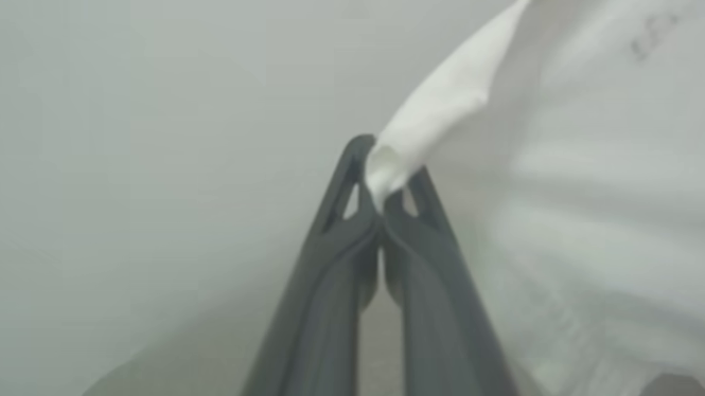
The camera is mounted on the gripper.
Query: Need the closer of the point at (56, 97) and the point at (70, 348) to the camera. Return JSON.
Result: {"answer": "point at (56, 97)"}
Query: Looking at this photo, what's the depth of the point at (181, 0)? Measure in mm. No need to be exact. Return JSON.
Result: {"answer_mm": 559}
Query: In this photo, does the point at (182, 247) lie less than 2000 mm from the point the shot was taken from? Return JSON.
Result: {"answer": true}
